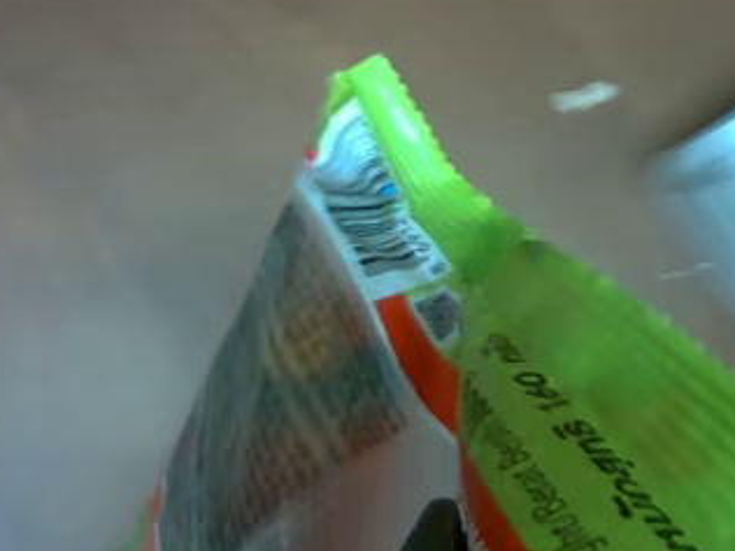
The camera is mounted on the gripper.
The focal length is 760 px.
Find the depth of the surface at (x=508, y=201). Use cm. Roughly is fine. ~32 cm
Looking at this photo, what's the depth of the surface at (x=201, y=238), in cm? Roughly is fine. ~29 cm
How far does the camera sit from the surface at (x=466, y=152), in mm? ~314 mm
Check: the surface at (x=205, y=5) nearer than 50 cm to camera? yes
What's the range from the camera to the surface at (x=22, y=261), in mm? ~275 mm
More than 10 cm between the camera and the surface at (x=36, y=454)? yes
